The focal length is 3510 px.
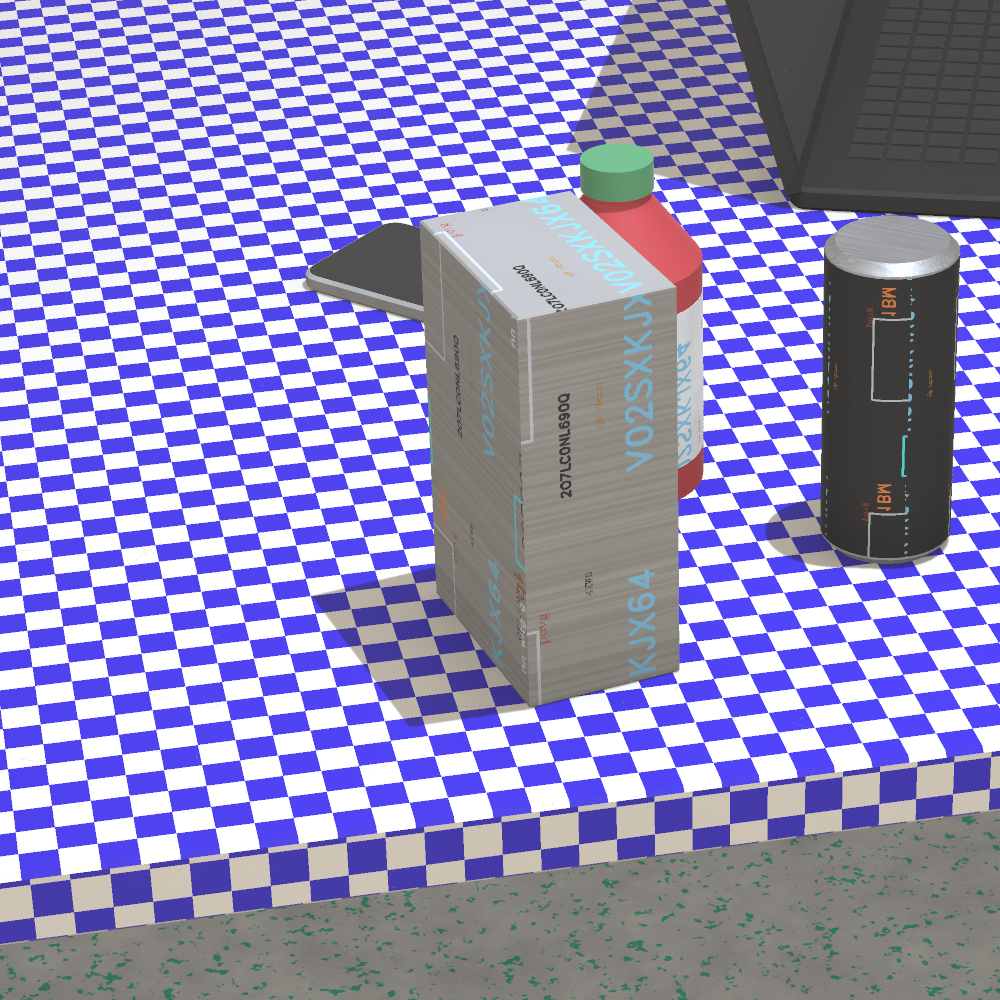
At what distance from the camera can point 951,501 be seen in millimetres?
1428

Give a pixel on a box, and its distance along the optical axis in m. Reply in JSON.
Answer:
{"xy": [553, 444], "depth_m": 1.284}

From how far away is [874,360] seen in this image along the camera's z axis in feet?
4.506

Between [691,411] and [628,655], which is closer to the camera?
[628,655]

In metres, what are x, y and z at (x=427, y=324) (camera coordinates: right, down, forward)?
(-0.028, -0.067, 1.349)

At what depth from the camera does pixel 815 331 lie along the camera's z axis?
1609 mm

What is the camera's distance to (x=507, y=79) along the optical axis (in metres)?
1.890

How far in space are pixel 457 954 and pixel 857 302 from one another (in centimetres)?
140.4

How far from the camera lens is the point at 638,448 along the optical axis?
51.16 inches

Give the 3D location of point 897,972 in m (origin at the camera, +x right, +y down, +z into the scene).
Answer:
(0.301, 0.357, 2.654)

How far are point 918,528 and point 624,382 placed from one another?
0.185 metres

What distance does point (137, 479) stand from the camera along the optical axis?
150.4cm

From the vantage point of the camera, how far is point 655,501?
4.308ft

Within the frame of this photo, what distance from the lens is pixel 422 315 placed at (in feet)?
5.338

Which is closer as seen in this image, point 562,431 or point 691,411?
point 562,431

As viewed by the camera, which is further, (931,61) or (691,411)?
(931,61)

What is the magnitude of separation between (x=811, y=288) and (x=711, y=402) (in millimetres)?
126

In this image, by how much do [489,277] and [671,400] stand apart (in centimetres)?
8.1
